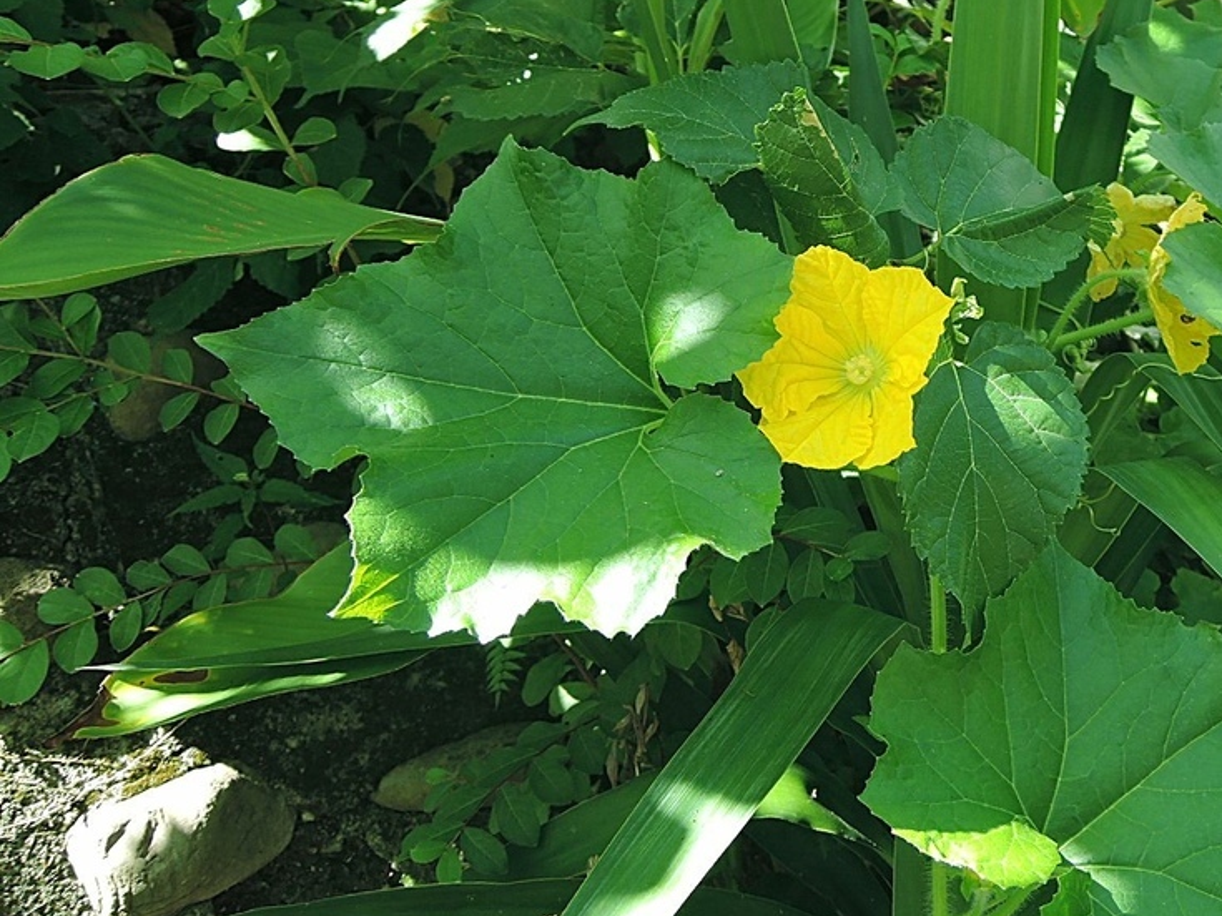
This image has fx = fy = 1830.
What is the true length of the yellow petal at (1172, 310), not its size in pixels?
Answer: 7.0 centimetres.
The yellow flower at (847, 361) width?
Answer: 9.0 centimetres.
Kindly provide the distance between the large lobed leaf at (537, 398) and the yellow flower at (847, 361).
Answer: 12.9 centimetres.
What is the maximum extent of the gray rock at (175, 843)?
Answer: 13.5 centimetres.
